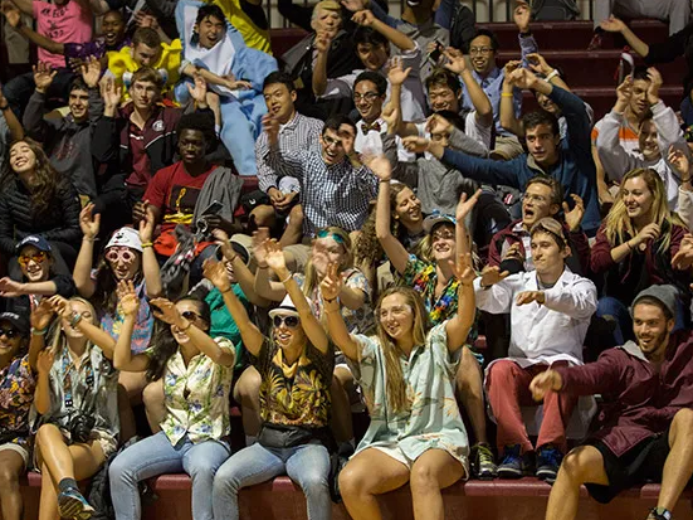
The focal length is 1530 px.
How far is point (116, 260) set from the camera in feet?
24.5

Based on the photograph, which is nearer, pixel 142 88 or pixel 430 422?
pixel 430 422

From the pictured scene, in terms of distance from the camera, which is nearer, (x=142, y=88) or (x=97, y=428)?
(x=97, y=428)

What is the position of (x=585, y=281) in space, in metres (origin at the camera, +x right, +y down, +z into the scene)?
(1.04, 0.09, 6.63)

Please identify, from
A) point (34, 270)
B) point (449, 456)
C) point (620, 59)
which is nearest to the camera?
point (449, 456)

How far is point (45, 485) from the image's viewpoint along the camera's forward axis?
6.67 m

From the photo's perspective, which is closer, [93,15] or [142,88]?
[142,88]

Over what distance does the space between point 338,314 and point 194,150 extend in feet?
7.36

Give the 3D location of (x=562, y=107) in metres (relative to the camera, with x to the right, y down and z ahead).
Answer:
(1.08, -0.76, 7.65)

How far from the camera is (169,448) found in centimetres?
675

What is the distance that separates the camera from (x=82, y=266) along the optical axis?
7.59 metres

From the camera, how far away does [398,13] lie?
38.6ft

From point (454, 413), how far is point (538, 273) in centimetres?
79

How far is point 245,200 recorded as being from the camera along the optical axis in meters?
8.10

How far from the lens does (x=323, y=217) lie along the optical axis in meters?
7.81

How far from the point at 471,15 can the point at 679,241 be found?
3.17 metres

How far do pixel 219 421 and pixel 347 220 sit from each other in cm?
146

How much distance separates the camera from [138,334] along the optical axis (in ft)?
24.1

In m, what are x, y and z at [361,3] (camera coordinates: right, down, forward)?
(0.09, -1.57, 9.34)

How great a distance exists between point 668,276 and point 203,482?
7.69 feet

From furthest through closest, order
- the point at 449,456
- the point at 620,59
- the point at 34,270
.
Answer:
1. the point at 620,59
2. the point at 34,270
3. the point at 449,456

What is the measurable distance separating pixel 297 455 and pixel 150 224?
1.60m

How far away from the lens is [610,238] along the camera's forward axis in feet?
23.7
